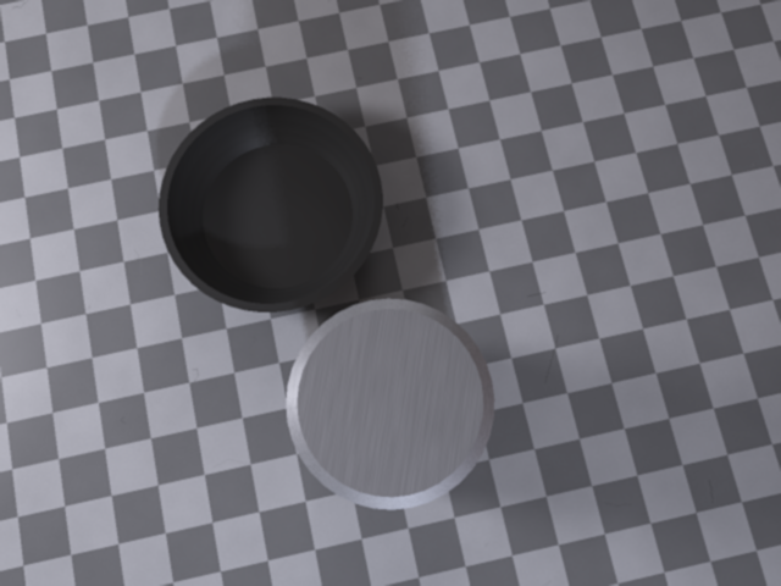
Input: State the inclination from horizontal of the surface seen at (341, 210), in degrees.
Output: Roughly 0°.
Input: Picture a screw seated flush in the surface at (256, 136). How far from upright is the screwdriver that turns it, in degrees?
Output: Roughly 55°.
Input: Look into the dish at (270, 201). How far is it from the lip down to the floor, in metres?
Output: Roughly 0.02m.
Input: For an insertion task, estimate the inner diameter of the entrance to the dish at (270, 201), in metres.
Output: Roughly 0.10m.
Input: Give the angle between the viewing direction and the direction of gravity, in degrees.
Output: Roughly 11°.
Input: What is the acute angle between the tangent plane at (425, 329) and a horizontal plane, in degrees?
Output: Roughly 0°.
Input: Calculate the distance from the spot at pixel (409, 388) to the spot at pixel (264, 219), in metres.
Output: Roughly 0.16m.
